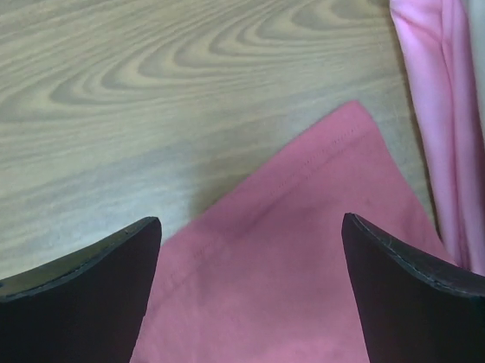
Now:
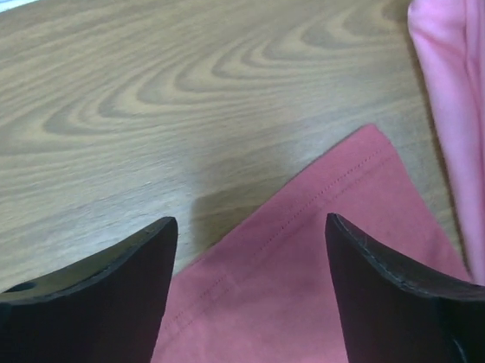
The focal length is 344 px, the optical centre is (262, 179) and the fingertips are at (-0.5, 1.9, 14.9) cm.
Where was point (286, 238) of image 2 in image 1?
[274, 203]
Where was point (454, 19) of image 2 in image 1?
[431, 4]
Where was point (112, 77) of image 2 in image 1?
[115, 51]
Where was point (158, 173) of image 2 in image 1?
[156, 142]
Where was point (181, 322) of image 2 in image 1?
[175, 280]
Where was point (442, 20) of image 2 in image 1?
[421, 5]
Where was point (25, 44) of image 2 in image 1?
[33, 18]
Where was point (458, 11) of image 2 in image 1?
out of view
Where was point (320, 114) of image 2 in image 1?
[307, 90]
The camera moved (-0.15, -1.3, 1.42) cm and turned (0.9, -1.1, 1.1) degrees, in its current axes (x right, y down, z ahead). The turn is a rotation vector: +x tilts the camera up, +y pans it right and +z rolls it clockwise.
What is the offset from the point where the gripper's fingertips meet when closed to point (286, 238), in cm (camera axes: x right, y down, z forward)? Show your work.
Same point in image 1: (274, 203)
Lens distortion: small
Corrected for the turn = (274, 203) rotated by (-0.9, 1.1, -1.1) degrees = (281, 208)
Shift in y = 208 - 238 = -30 px
Pixels from centre = 208 - 179 = 29 px
Depth = (focal length · move down - pixels from centre · move ahead) / shift = (344 · (-1.3) - 29 · 1.42) / (-30) = (-447.2 - 41.18) / (-30) = -488.38 / (-30) = 16.3 cm
Right of the camera = (x - centre x) · depth / focal length = (286 - 262) · 16.3 / 344 = 1.1 cm
Down from the camera = (y - centre y) · depth / focal length = (238 - 179) · 16.3 / 344 = 2.8 cm
Offset = (right, down, depth) - fingertips = (1.1, 2.8, 16.3) - (-0.5, 1.9, 14.9) = (1.6, 0.9, 1.4) cm
Would closing now pinch that exact spot? maybe
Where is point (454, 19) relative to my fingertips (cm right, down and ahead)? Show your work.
Same point in image 1: (431, 4)
Lens distortion: small
Corrected for the turn = (431, 4) rotated by (-0.9, 1.1, -1.1) degrees = (435, 6)
Shift in x = 435 - 454 = -19 px
Pixels from centre = 435 - 262 = 173 px
Depth = (focal length · move right - pixels from centre · move ahead) / shift = (344 · (-0.15) - 173 · 1.42) / (-19) = (-51.6 - 245.66) / (-19) = -297.26 / (-19) = 15.6 cm
Right of the camera ≈ 8.8 cm
Down from the camera ≈ -7.4 cm
Offset = (right, down, depth) - fingertips = (8.8, -7.4, 15.6) - (-0.5, 1.9, 14.9) = (9.3, -9.3, 0.7) cm
Would closing now pinch that exact spot? no
